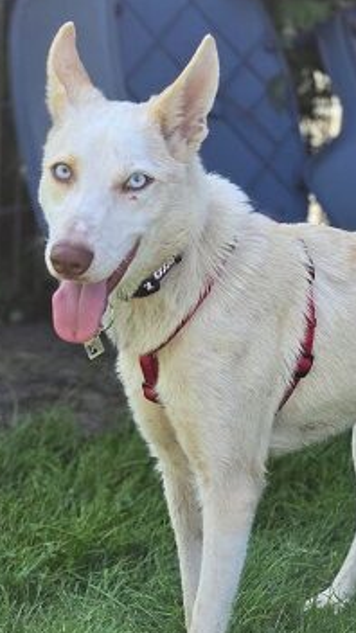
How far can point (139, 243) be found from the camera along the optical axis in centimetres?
325

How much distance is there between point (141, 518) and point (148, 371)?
102 cm

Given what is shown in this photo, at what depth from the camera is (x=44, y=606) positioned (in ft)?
12.9

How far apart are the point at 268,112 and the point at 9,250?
1370 mm

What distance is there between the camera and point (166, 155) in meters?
3.28

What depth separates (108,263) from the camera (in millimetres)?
3098

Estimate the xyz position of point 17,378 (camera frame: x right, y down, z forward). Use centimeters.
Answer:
(-60, 23, 564)

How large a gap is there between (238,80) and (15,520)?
215 centimetres

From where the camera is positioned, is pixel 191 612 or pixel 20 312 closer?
pixel 191 612

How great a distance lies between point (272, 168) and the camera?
572cm

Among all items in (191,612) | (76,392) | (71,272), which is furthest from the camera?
(76,392)

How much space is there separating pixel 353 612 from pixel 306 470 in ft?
3.06

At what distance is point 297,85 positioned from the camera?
653 cm

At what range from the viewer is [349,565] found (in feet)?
13.8

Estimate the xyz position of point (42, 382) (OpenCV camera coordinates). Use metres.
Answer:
(-0.50, 0.24, 5.63)

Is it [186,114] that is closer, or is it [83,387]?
[186,114]

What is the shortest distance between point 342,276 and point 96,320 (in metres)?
0.79

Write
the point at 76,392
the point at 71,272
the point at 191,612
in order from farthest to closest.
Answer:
the point at 76,392
the point at 191,612
the point at 71,272

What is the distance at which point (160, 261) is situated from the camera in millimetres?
3364

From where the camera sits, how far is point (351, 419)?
3.76 m

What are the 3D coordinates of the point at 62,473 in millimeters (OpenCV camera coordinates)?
(-352, 478, 4625)

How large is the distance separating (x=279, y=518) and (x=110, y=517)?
0.58m

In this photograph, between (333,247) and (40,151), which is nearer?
(333,247)
